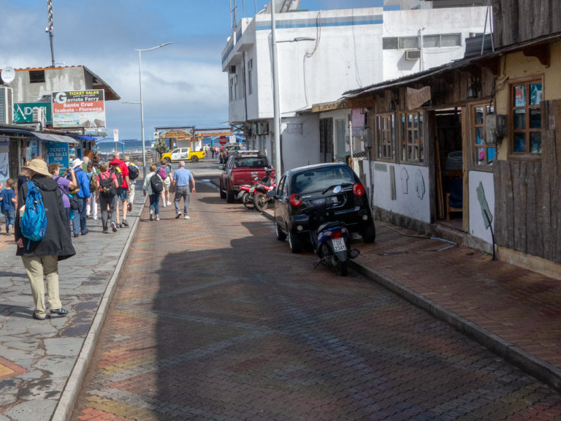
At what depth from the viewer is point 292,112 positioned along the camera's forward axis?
35162 mm

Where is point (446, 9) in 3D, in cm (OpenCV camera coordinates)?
(844, -1020, 3641)

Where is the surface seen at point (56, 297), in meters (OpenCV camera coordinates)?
(-2.69, 1.04, 8.40)

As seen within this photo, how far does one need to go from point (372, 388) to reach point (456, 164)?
9.42 meters

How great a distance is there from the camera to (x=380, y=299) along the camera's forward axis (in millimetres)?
9488

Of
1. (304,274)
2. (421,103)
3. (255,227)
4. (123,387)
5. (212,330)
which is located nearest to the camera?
(123,387)

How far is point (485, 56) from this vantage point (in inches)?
406

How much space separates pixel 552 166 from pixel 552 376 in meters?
4.33

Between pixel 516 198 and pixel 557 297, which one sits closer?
pixel 557 297

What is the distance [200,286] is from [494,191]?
4.87 metres

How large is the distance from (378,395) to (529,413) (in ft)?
3.68

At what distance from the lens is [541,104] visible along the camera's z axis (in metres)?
9.71

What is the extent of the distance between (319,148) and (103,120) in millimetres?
11059

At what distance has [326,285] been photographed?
10.6 meters

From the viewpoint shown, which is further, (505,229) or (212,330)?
(505,229)

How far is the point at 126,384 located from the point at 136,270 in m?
6.49

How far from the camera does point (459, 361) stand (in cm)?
660

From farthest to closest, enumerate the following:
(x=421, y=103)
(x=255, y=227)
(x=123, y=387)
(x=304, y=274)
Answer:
(x=255, y=227), (x=421, y=103), (x=304, y=274), (x=123, y=387)

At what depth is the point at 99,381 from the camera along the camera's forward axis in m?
6.25

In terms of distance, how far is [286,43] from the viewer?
115 feet

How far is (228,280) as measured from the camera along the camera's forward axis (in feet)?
36.2

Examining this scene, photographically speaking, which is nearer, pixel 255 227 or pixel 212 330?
pixel 212 330

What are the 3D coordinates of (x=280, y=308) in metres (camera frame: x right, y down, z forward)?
(-0.01, 1.24, 8.92)
